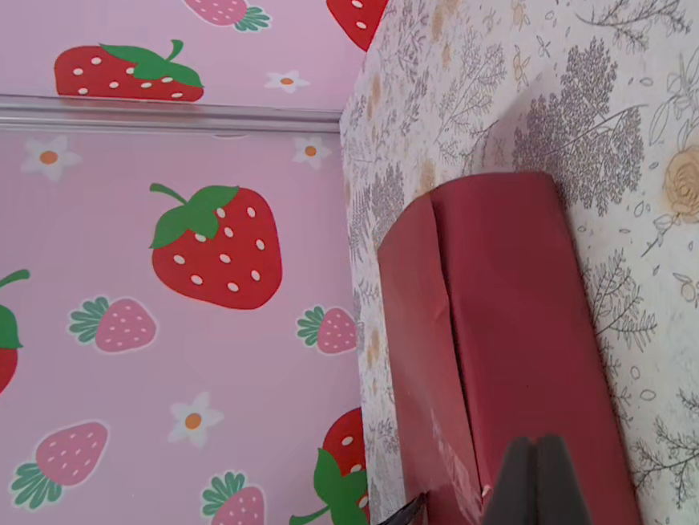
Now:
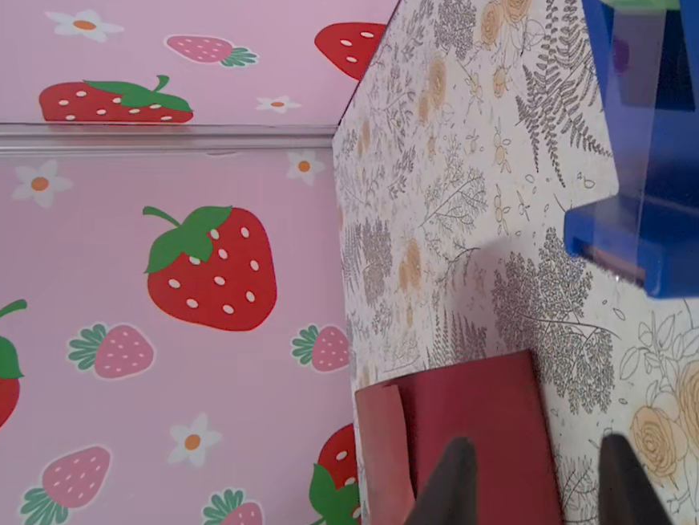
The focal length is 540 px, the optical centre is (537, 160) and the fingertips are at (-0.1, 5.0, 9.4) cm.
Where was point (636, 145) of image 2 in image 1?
out of view
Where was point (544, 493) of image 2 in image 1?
[576, 313]
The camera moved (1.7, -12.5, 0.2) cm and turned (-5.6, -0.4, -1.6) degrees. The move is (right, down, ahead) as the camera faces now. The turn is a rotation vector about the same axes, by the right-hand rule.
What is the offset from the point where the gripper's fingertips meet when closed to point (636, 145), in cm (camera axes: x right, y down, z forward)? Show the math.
Match in image 1: out of view, so can't triangulate
Depth by eye ≈ 16.2 cm
Right of the camera = (x - centre x) · depth / focal length = (636 - 537) · 16.2 / 540 = 3.0 cm
Down from the camera = (y - centre y) · depth / focal length = (145 - 160) · 16.2 / 540 = -0.5 cm
From the fingertips = (right, down, depth) - fingertips = (3.0, -0.5, 16.2) - (-0.1, 5.0, 9.4) = (3.1, -5.5, 6.8) cm
Would closing now pinch that exact spot? no
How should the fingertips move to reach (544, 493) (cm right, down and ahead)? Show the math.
Match in image 1: (576, 313)
Lens distortion: small
With the camera's turn undone = (576, 313) rotated by (5.6, 0.4, 1.6) degrees = (575, 258)
Parallax in y = 258 - 493 = -235 px
Pixels from centre = 258 - 160 = 98 px
Depth = (focal length · move down - pixels from centre · move ahead) / parallax = (540 · (-12.5) - 98 · 0.2) / (-235) = (-6750 - 19.6) / (-235) = -6769.6 / (-235) = 28.8 cm
Right of the camera ≈ 0.4 cm
Down from the camera ≈ 16.6 cm
From the fingertips = (right, down, depth) - fingertips = (0.4, 16.6, 28.8) - (-0.1, 5.0, 9.4) = (0.5, 11.6, 19.4) cm
Would closing now pinch that exact spot? no
